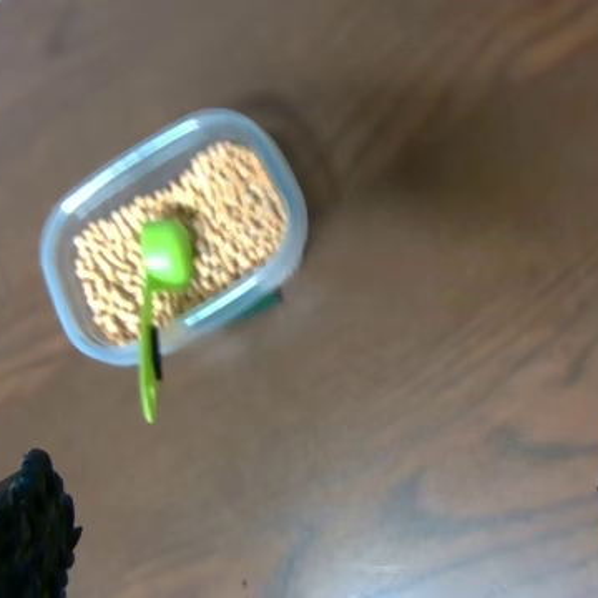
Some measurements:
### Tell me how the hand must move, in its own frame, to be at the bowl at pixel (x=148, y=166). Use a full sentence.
Your fingertips get to the bowl at pixel (x=148, y=166) if you move the hand 4 inches left, 0 inches up and 11 inches forward.

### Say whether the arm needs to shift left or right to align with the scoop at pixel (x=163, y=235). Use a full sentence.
To grasp the scoop at pixel (x=163, y=235), the jaws have to slide left.

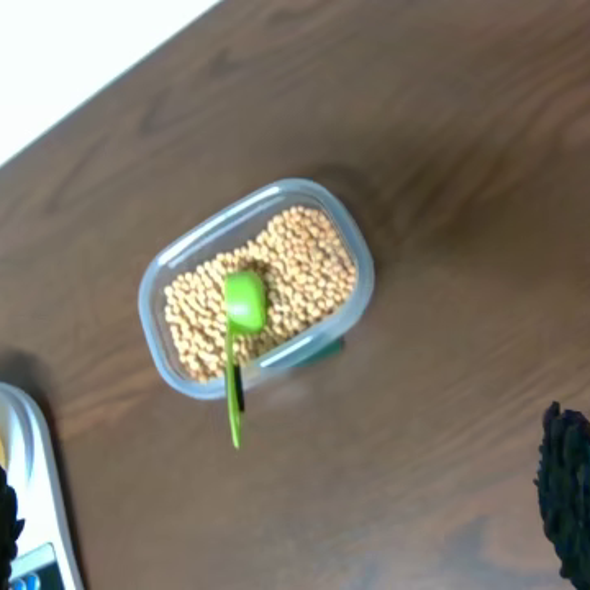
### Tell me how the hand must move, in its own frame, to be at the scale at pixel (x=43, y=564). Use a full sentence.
Your fingertips get to the scale at pixel (x=43, y=564) if you move the hand 7 inches left, 11 inches down and 8 inches forward.

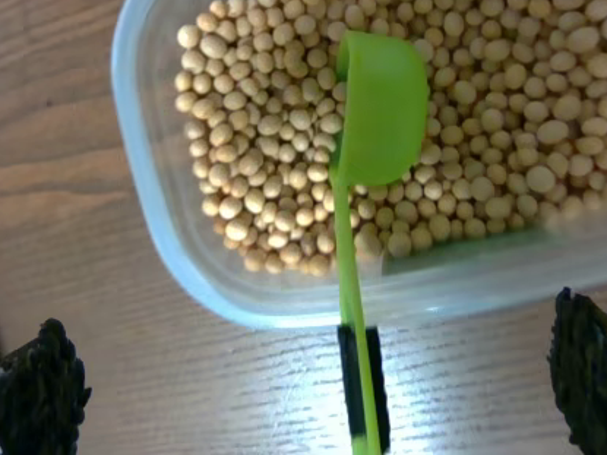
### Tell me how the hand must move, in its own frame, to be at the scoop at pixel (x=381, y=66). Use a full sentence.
Your fingertips get to the scoop at pixel (x=381, y=66) if you move the hand 1 inch right, 2 inches up and 2 inches forward.

